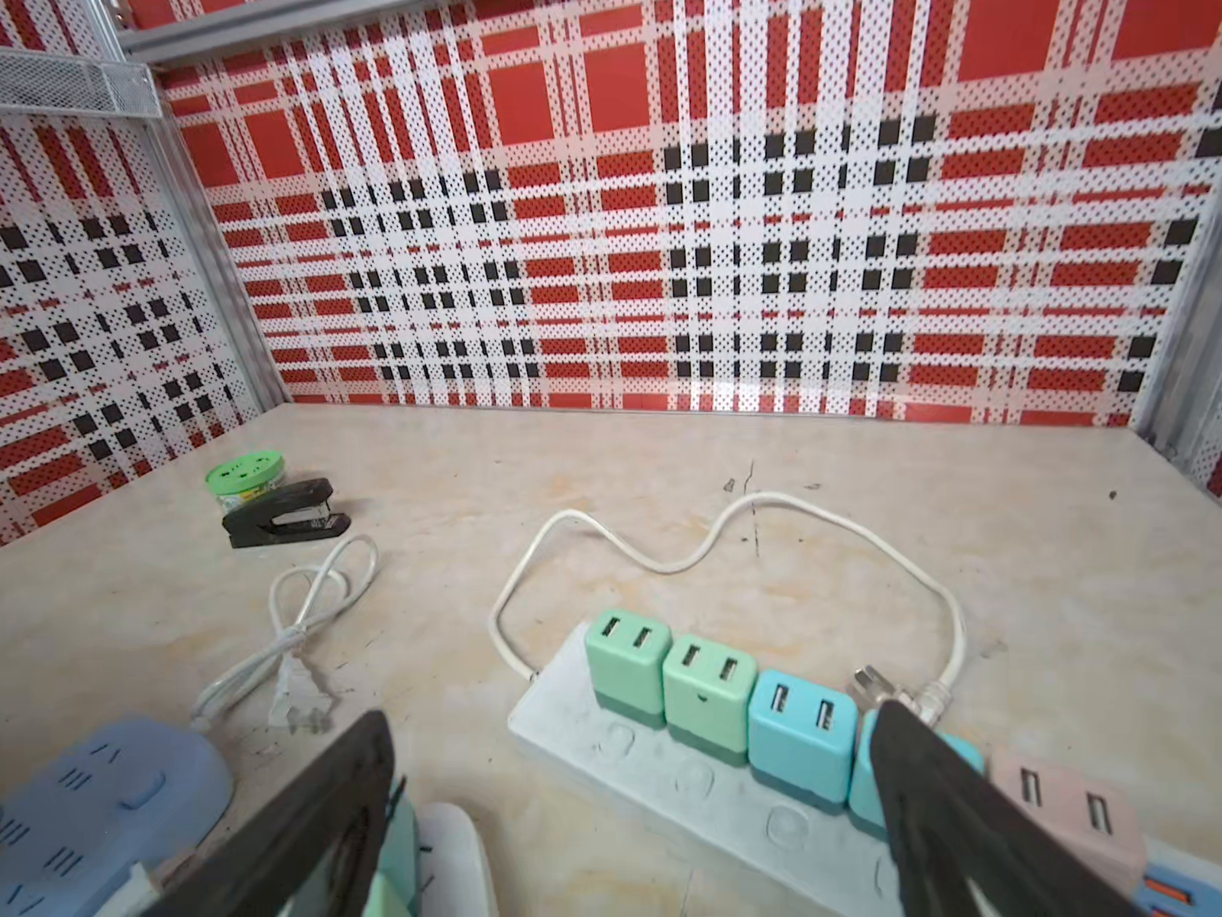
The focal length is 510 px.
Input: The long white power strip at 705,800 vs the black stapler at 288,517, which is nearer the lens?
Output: The long white power strip.
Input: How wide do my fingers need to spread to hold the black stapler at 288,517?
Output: 5.0 centimeters.
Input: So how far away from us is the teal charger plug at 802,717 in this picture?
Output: 20.5 centimeters.
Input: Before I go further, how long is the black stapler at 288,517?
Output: 9.8 centimeters.
